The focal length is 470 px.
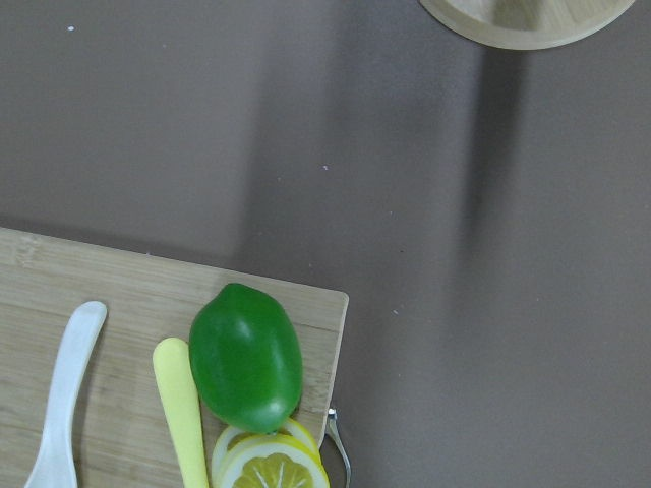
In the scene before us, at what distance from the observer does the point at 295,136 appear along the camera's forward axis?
27.4 centimetres

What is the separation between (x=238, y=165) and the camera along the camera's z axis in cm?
27.7

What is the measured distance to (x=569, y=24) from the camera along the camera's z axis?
0.253 m

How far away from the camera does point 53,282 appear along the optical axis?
0.267 meters

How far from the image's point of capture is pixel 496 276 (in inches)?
10.25

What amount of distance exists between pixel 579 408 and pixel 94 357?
0.880 ft

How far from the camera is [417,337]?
0.263 meters

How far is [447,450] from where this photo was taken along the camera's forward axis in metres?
0.259

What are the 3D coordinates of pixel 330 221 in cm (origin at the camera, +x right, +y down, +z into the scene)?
(0.2, -1.2, 27.0)

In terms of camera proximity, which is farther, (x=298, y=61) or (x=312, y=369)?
(x=298, y=61)

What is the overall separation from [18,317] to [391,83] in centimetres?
25.2

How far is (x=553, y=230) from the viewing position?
0.258 m

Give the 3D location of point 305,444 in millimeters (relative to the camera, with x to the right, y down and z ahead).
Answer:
(-11, 104, 241)

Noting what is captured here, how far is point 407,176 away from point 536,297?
0.097 metres

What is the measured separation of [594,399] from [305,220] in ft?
0.609

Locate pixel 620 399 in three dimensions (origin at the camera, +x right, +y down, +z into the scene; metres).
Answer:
(0.158, 0.084, 0.252)

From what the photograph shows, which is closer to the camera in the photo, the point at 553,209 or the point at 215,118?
the point at 553,209

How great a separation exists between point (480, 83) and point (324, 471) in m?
0.234

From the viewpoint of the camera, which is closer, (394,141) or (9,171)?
(394,141)

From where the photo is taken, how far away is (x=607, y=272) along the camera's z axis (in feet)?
0.836

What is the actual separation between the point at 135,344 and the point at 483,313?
0.635ft
